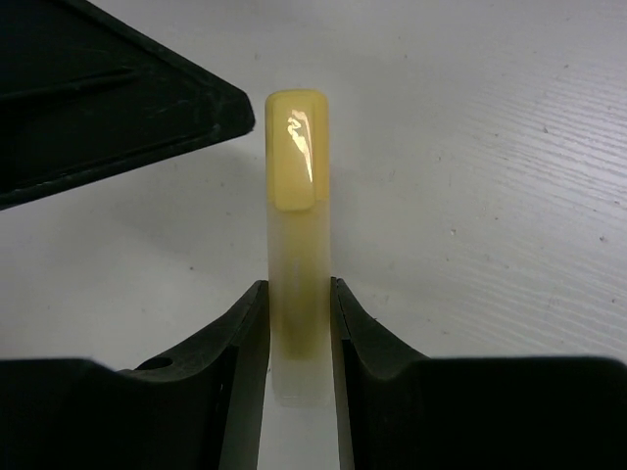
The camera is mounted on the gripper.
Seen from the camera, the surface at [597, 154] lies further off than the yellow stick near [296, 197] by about 3.8 centimeters.
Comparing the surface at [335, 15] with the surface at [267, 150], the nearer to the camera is the surface at [267, 150].
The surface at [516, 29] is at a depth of 18.5 centimeters.
